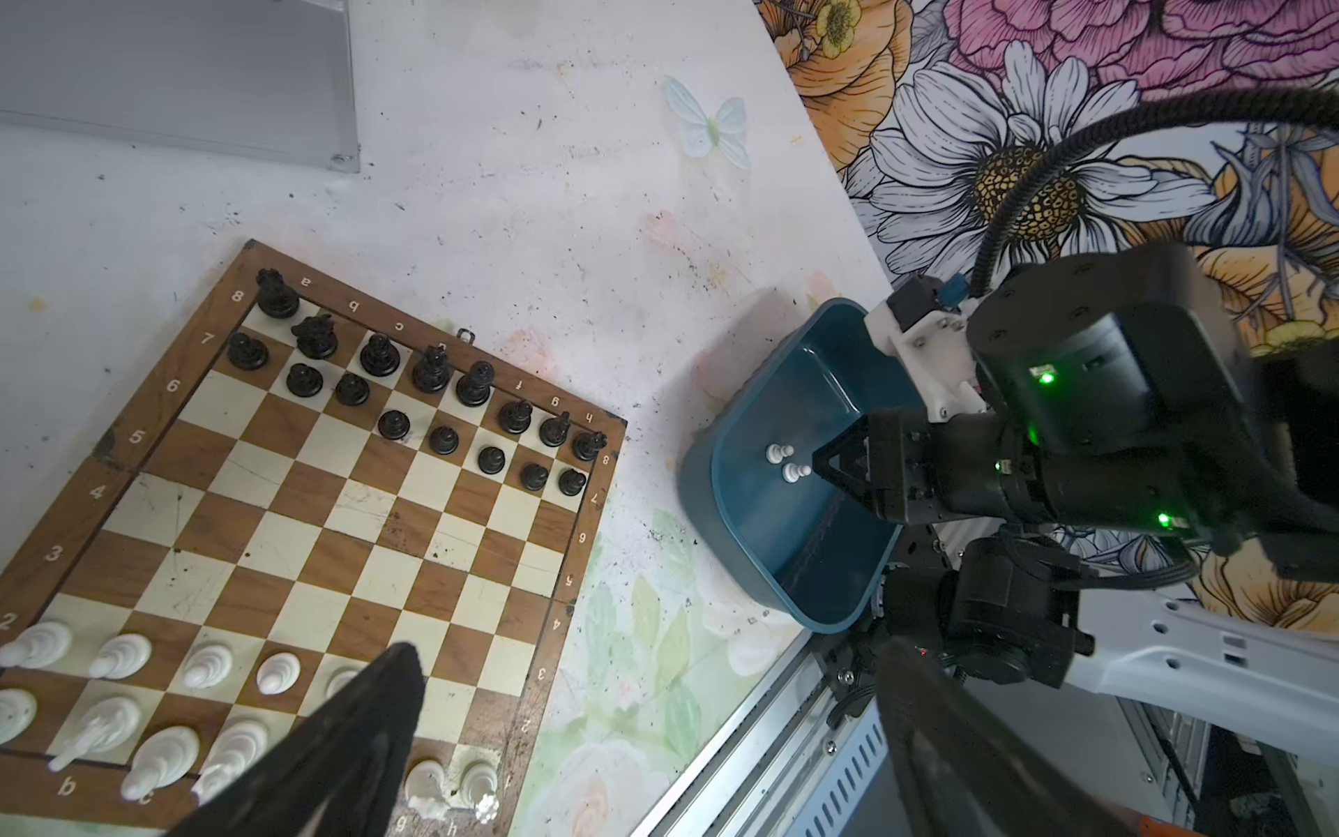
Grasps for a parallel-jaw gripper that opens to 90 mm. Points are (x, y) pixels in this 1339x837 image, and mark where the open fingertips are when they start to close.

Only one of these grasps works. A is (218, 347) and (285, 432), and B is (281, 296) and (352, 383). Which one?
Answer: B

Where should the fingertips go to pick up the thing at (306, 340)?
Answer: [[273, 351], [358, 333]]

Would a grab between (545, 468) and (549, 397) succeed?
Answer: Yes

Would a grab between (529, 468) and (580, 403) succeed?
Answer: Yes

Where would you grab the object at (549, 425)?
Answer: [[555, 389], [557, 478]]

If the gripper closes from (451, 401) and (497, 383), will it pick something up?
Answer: Yes

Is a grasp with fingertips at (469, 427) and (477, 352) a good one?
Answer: Yes

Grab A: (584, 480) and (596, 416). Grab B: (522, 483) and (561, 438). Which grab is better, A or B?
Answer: A

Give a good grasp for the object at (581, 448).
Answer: [[570, 470], [605, 427]]

